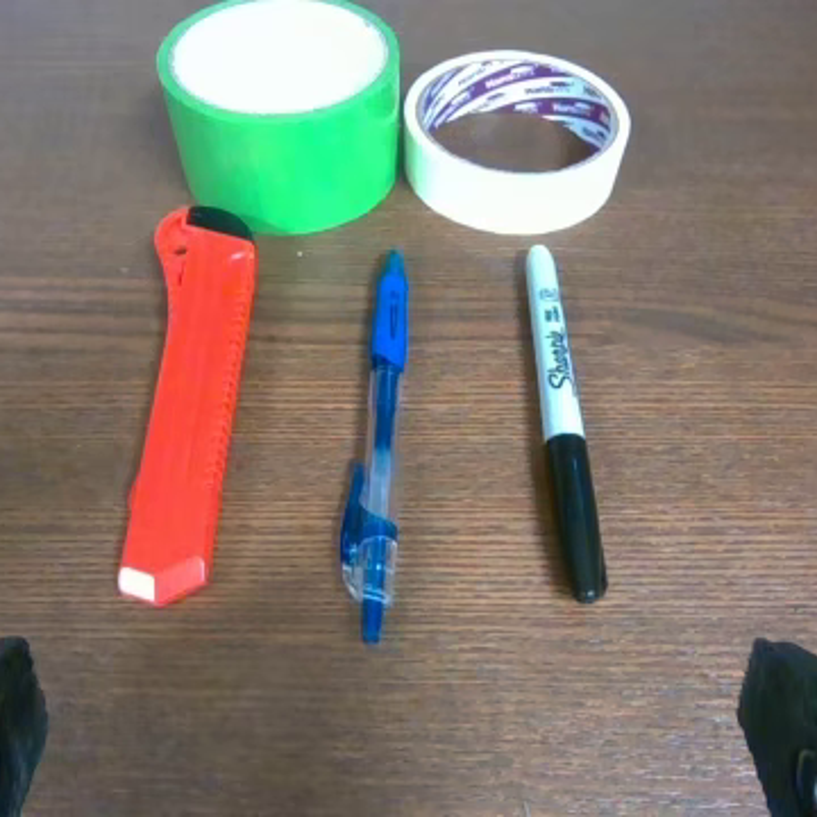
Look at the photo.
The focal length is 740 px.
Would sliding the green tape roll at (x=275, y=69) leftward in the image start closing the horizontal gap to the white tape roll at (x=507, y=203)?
no

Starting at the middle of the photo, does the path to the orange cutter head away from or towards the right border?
away from

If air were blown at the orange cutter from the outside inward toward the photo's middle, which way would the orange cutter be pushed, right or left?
right

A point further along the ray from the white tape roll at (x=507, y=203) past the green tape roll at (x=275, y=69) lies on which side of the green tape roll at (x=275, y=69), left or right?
left

